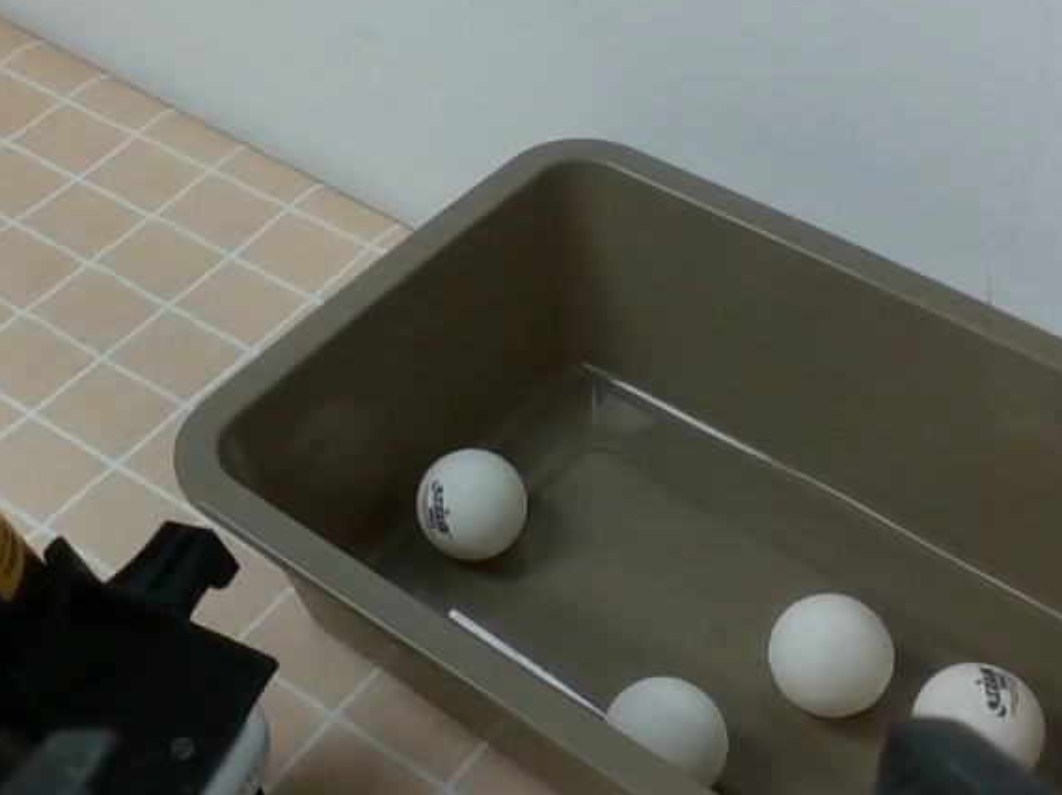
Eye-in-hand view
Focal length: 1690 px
Query: Grasp planning: width of the ball at x=831, y=646? Answer in cm.
Result: about 3.9 centimetres
Query: Looking at this photo, what's the depth of the ball at x=831, y=646? Answer in cm.
Result: about 54.1 centimetres
